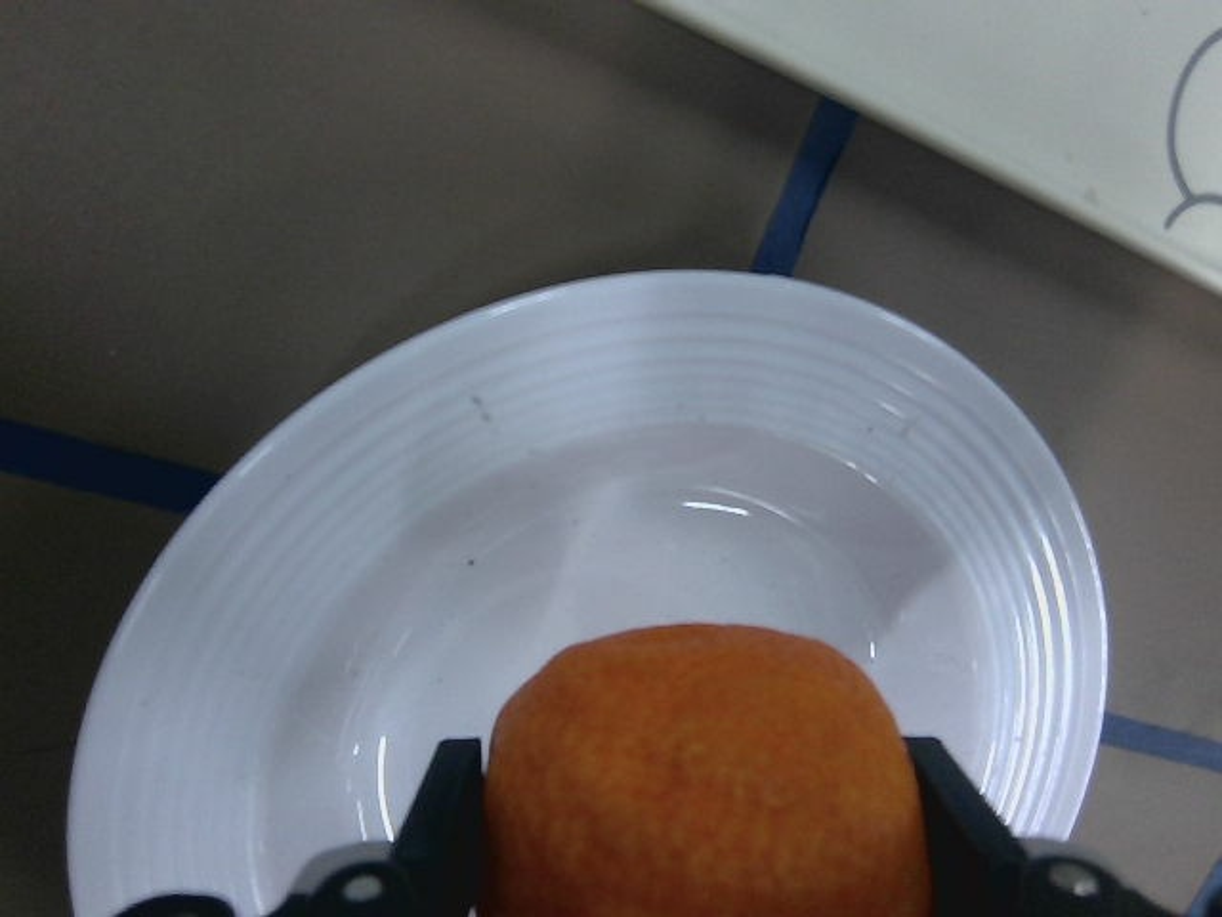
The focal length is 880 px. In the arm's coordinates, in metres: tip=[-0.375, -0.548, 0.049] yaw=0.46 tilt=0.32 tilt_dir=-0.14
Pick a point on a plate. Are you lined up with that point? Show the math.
Plate: at (608, 453)
Going straight down, the gripper lands at: (607, 642)
Offset right in the picture ≈ -0.005 m
Offset up in the picture ≈ 0.053 m
Picture right, in the arm's axes = (cos(yaw), sin(yaw)) = (cos(0.46), sin(0.46)) = (0.896, 0.444)
Picture up, in the arm's axes = (-sin(yaw), cos(yaw)) = (-0.444, 0.896)
Move = offset right * picture right + offset up * picture up = -0.005 * (0.896, 0.444) + 0.053 * (-0.444, 0.896) = (-0.028, 0.045) m
New position = tip + move = (-0.375, -0.548) + (-0.028, 0.045) = (-0.403, -0.503) m
Distance to move = sqrt((-0.028)^2 + 0.045^2) = 0.053 m
Lined up (within 0.02 m)? 0.053 >= 0.02, so no
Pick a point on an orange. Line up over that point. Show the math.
Orange: at (684, 768)
Going straight down, the gripper lands at: (607, 642)
Offset right in the picture ≈ -0.010 m (measured in the arm's xy plane; from this camera angle, the point appears right of the landing spot)
Offset up in the picture ≈ 0.024 m (measured in the arm's xy plane; from this camera angle, the point appears below the landing spot)
Picture right, in the arm's axes = (cos(yaw), sin(yaw)) = (cos(0.46), sin(0.46)) = (0.896, 0.444)
Picture up, in the arm's axes = (-sin(yaw), cos(yaw)) = (-0.444, 0.896)
Move = offset right * picture right + offset up * picture up = -0.010 * (0.896, 0.444) + 0.024 * (-0.444, 0.896) = (-0.020, 0.017) m
New position = tip + move = (-0.375, -0.548) + (-0.020, 0.017) = (-0.395, -0.531) m
Distance to move = sqrt((-0.020)^2 + 0.017^2) = 0.026 m
Lined up already (within 0.02 m)? 0.026 >= 0.02, so no
